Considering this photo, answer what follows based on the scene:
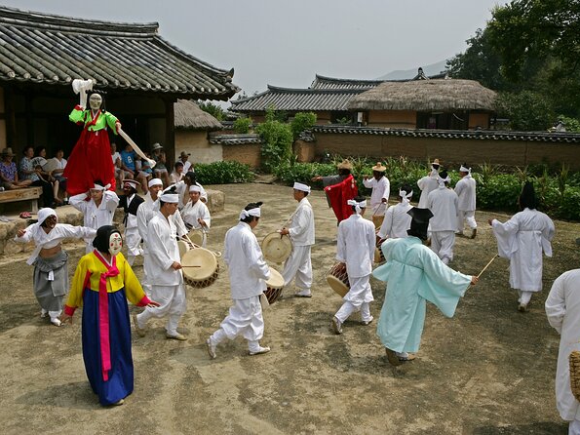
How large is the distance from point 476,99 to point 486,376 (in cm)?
2139

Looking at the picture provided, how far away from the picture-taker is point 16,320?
6.89 meters

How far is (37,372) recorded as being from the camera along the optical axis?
5552mm

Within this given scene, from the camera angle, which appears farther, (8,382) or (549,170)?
(549,170)

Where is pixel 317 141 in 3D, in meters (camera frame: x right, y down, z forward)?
(1.10, -3.04, 23.26)

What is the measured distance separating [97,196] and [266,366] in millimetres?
3542

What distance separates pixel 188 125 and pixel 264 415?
1532cm

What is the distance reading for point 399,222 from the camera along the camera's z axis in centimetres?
900

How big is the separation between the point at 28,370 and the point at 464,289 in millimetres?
4253

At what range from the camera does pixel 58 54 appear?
39.4 feet

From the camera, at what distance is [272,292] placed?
6900 mm

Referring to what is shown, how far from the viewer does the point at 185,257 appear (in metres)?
6.39

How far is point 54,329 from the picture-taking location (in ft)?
21.8

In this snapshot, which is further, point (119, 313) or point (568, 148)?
point (568, 148)

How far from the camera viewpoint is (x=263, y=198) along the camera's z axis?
1646 centimetres

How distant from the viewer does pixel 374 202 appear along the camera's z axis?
35.8 ft

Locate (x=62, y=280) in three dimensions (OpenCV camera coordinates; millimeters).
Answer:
(-2644, 732, 6745)

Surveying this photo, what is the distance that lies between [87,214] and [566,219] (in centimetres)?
1108

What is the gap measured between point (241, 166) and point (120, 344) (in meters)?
15.3

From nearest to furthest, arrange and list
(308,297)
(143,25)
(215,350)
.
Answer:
(215,350)
(308,297)
(143,25)

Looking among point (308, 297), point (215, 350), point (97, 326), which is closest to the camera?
point (97, 326)

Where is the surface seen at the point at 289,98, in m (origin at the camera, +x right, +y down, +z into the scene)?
(-0.06, -6.92, 33.78)

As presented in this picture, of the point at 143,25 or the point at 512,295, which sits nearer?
the point at 512,295
